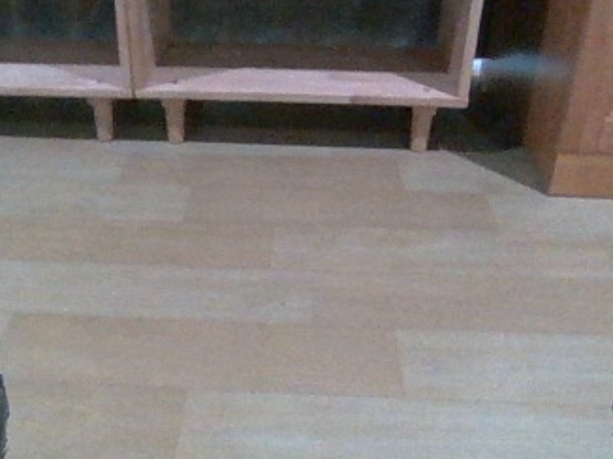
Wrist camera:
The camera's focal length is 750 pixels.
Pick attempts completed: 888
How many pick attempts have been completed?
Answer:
888 attempts
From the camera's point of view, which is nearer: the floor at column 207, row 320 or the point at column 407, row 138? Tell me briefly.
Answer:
The floor at column 207, row 320 is closer to the camera.
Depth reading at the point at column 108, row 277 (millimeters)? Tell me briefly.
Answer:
Its depth is about 1015 millimetres.
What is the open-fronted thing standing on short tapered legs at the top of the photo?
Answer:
A wooden shelf unit
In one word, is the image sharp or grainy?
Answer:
Grainy
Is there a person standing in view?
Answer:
No, there isn't
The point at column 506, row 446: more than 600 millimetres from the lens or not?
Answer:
Yes
